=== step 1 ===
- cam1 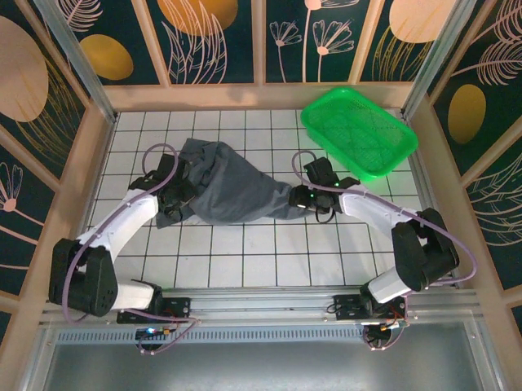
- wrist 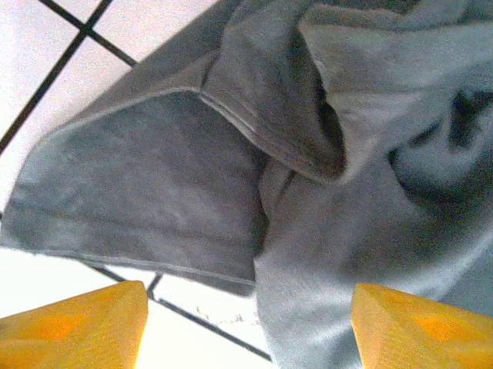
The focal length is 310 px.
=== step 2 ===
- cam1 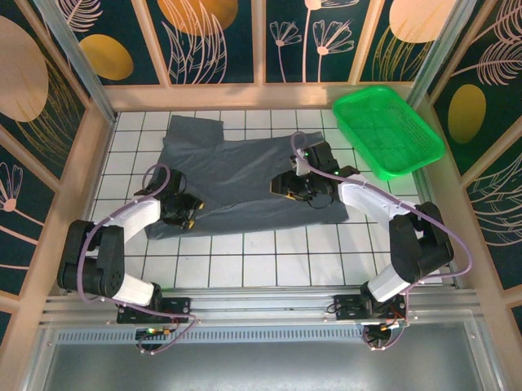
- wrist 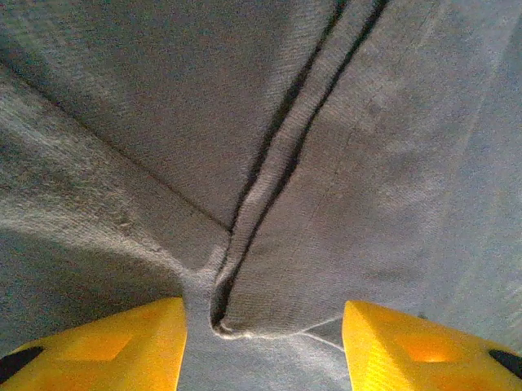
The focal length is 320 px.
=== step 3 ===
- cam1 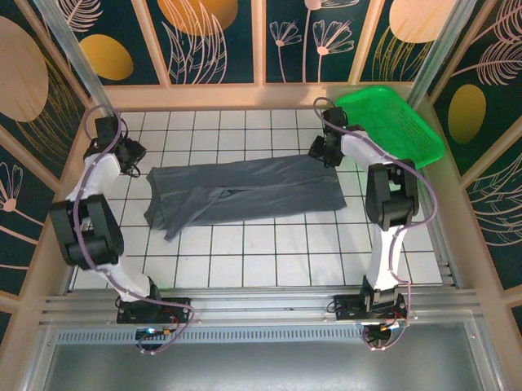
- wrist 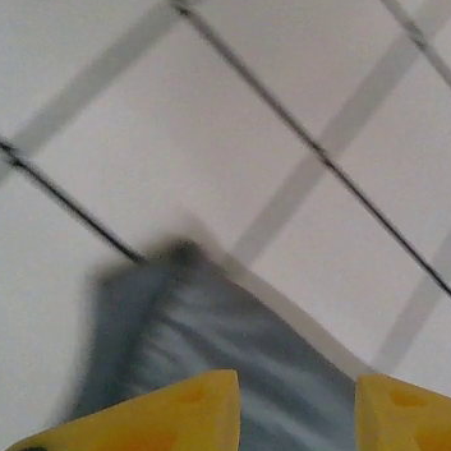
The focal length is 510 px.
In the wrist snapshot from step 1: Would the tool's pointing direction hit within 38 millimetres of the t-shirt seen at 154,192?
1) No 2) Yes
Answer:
1)
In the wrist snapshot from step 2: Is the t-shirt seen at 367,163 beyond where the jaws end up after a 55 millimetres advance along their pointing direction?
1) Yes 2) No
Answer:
2)
